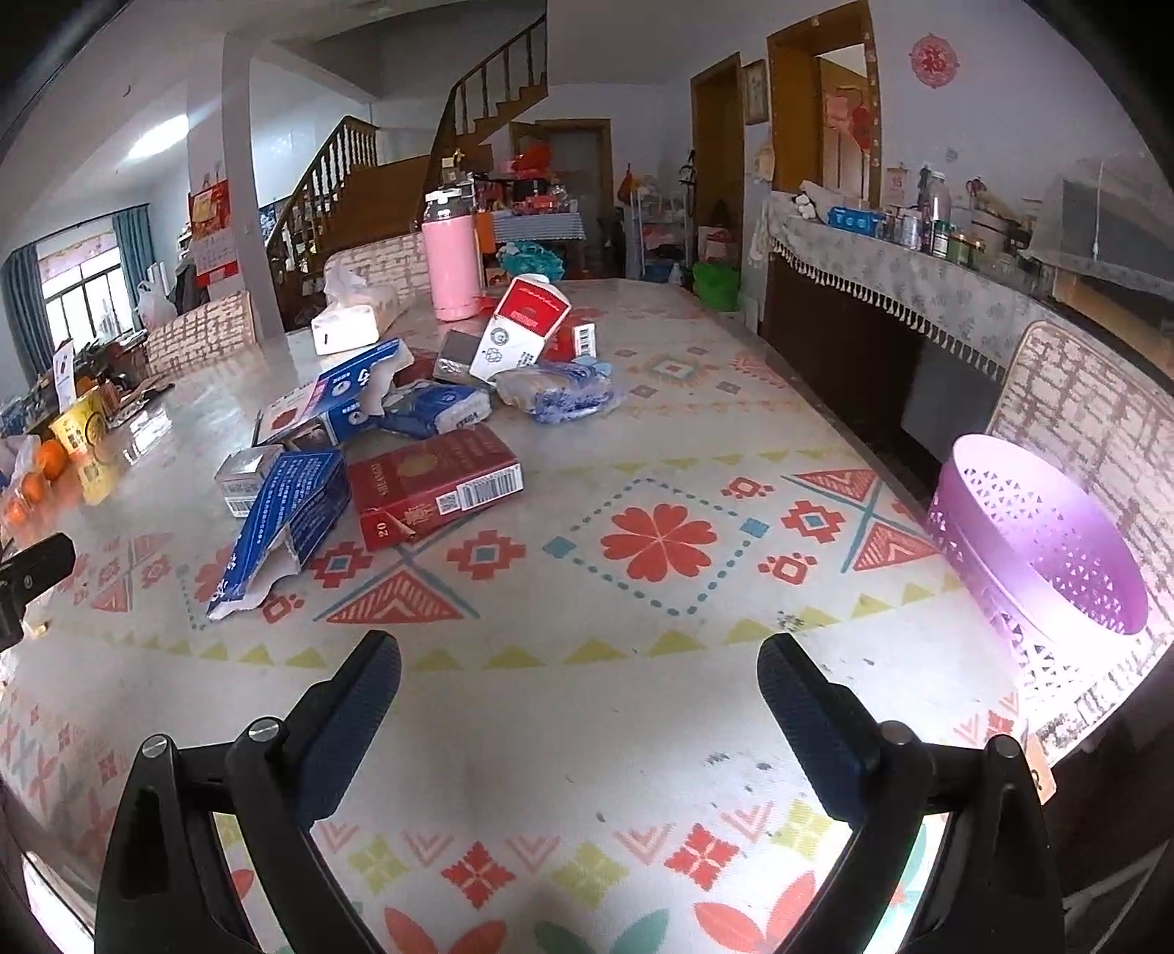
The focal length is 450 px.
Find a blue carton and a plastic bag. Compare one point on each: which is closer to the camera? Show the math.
Blue carton: pixel (303, 498), depth ≈ 20.0 cm
Plastic bag: pixel (556, 392), depth ≈ 26.4 cm
Depths: 20.0 < 26.4
Answer: blue carton
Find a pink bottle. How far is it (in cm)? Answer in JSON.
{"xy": [450, 243], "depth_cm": 48.6}
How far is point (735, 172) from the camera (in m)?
2.492
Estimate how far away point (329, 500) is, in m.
0.218
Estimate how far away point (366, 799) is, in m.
0.117
